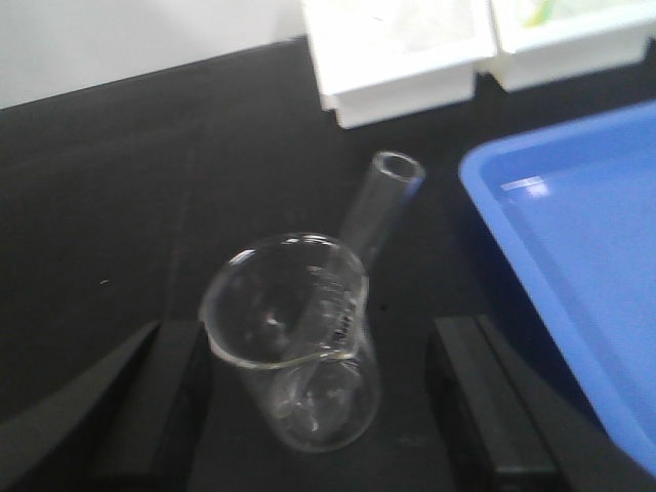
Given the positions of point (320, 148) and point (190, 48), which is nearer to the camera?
point (320, 148)

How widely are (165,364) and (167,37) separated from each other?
0.670 metres

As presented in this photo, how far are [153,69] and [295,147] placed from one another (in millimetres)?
325

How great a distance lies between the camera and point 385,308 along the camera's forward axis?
1.095 feet

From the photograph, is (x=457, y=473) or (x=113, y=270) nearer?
(x=457, y=473)

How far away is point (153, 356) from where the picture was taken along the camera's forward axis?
4.00 inches

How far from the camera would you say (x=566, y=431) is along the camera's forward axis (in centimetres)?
7.7

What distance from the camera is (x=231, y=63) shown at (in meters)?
0.697

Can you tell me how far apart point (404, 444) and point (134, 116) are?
524 millimetres

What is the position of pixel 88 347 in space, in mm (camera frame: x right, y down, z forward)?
(-162, 89, 367)

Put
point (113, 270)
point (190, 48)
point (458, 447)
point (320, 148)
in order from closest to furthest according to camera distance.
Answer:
point (458, 447) → point (113, 270) → point (320, 148) → point (190, 48)

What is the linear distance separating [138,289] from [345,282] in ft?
0.775

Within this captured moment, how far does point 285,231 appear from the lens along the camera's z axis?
1.355ft

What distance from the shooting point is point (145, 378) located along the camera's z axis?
0.308 ft

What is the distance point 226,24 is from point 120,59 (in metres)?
0.156

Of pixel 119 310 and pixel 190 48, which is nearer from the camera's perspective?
pixel 119 310

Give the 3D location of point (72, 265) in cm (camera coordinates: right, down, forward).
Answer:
(-20.9, 3.6, 44.1)

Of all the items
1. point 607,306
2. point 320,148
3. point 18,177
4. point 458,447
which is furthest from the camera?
point 18,177

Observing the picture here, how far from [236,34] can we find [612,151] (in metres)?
0.498

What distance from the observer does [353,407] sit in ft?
0.935

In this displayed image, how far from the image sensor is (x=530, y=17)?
43.5 cm

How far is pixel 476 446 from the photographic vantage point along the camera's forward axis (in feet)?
0.266

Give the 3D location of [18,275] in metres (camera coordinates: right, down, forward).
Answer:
(-0.259, 0.044, 0.449)
